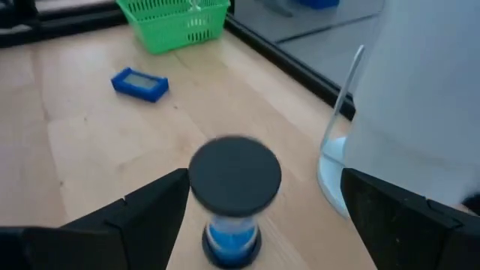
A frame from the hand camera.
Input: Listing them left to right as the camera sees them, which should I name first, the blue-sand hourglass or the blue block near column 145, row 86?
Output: the blue block
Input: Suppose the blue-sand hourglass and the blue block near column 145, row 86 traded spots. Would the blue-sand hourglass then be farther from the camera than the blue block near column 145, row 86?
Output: yes
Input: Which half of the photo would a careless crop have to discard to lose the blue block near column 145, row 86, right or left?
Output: left
